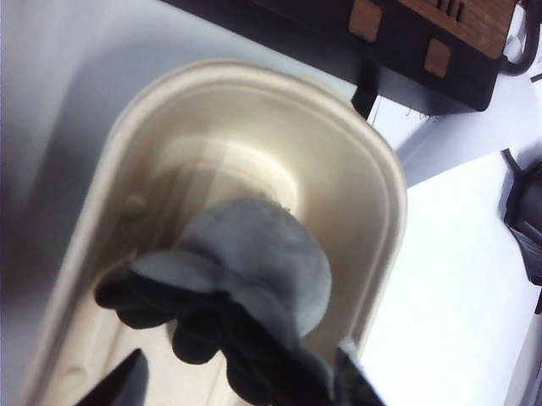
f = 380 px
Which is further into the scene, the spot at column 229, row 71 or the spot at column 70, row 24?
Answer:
the spot at column 70, row 24
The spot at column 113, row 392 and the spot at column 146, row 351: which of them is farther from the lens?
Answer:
the spot at column 146, row 351
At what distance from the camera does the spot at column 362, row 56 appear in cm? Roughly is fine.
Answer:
about 15 cm
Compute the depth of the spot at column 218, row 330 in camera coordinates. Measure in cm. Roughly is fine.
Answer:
about 11 cm
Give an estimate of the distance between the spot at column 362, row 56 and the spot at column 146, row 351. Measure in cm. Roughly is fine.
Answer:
about 15 cm
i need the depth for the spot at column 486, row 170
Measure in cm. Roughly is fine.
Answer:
about 24 cm
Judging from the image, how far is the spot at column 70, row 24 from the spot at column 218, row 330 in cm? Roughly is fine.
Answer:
about 11 cm
